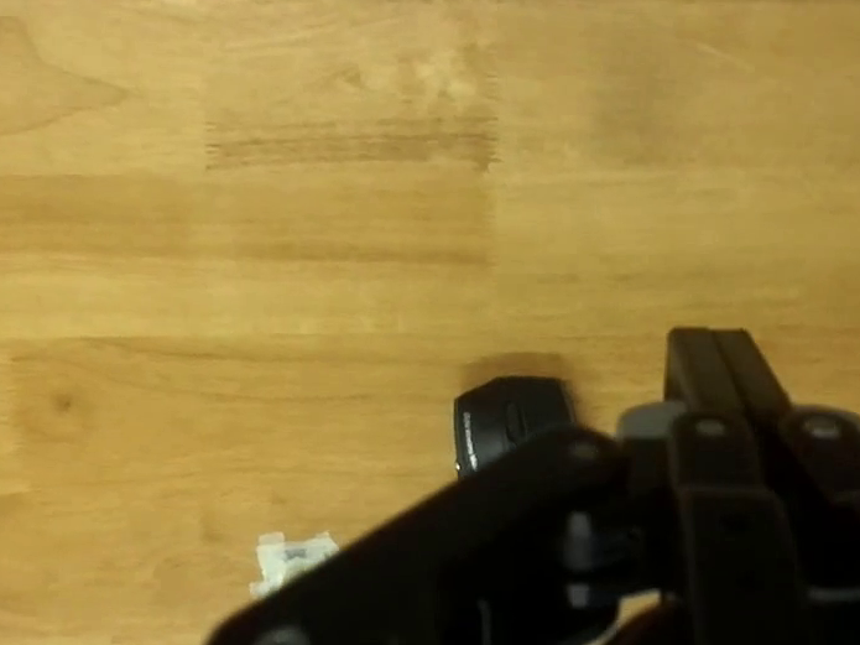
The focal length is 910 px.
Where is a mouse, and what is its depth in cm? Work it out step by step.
Position in the image: (512, 409)
Endpoints: (454, 439), (565, 385)
Size in the image = sqrt((565 - 454)**2 + (439 - 385)**2) = 123 px
Actual size ~ 5.8 cm
Distance from the camera = focal length * actual size / size in the image = 910 * 5.8 / 123 = 42.9 cm
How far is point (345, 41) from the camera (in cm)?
42.0
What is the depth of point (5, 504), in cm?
44.9
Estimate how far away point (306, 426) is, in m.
0.449
